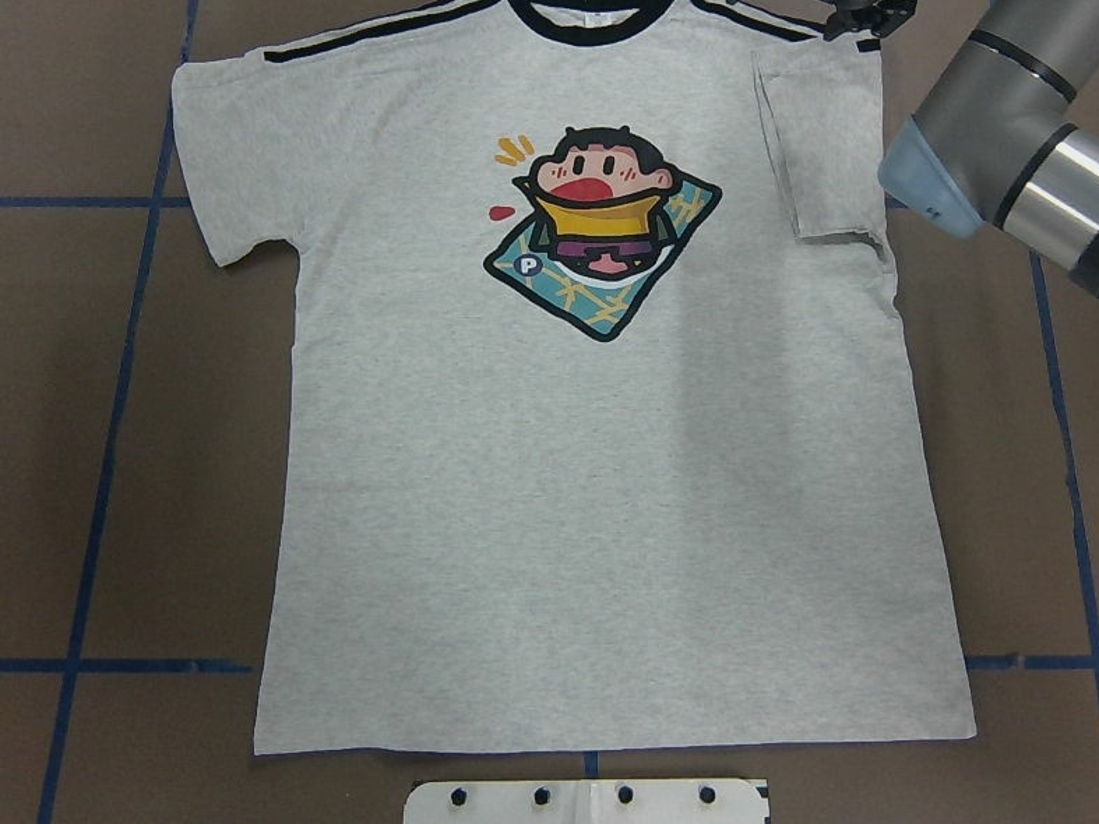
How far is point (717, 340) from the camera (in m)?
0.853
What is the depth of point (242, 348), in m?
0.850
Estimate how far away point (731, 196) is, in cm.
90.0
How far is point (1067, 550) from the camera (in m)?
0.791
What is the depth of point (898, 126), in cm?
93.2
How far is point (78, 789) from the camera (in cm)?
72.1
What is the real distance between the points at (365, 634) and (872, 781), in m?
0.401
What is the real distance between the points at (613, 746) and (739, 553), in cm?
17.4
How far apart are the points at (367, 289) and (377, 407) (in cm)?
10.8
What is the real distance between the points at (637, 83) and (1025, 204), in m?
0.456
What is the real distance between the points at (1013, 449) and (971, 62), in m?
0.366
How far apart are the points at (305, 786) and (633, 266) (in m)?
0.486
